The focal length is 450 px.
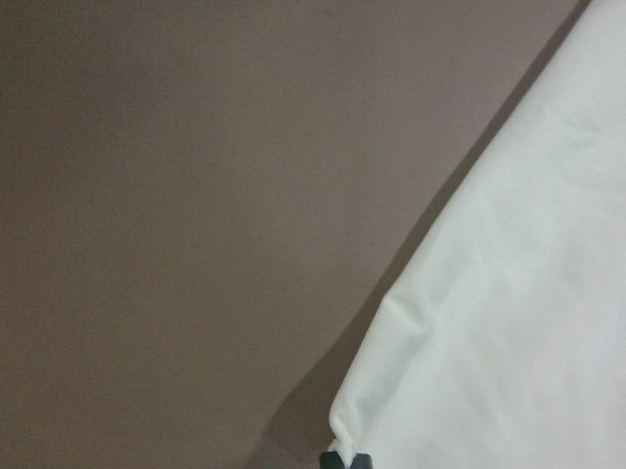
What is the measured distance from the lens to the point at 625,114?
21.6cm

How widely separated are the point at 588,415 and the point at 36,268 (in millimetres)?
228

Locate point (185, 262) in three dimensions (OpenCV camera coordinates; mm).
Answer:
(-47, 9, 167)

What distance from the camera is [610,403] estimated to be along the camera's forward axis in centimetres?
19.8

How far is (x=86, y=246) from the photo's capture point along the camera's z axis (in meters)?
0.16

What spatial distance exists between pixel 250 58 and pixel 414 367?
13.8 centimetres

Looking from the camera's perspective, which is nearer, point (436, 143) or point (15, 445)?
point (15, 445)

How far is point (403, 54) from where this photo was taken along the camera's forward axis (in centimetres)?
19.4

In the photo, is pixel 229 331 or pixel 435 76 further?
pixel 435 76

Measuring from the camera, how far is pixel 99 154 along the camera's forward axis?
0.17 meters

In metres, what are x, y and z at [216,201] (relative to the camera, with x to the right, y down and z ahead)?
(-0.037, -0.013, 0.172)

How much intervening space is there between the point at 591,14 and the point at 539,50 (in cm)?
3.7

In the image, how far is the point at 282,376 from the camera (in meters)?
0.17

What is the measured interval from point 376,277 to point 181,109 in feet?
0.33

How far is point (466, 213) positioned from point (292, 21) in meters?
0.11

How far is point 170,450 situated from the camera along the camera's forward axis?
0.16m

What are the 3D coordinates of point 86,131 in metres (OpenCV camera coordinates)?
(-0.082, -0.038, 0.165)

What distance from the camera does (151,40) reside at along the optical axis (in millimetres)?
173

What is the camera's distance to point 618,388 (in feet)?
0.66

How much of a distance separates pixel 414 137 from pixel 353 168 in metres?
0.03

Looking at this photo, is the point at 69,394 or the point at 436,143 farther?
the point at 436,143
